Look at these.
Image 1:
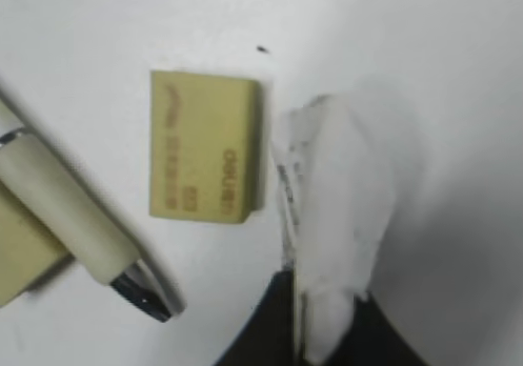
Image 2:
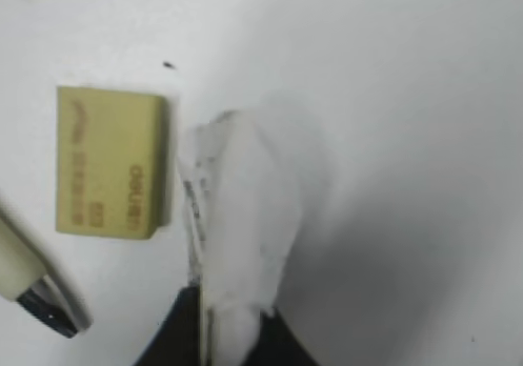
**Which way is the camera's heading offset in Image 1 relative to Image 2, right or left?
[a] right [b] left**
[b]

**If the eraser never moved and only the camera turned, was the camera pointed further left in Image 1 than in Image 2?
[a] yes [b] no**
[a]

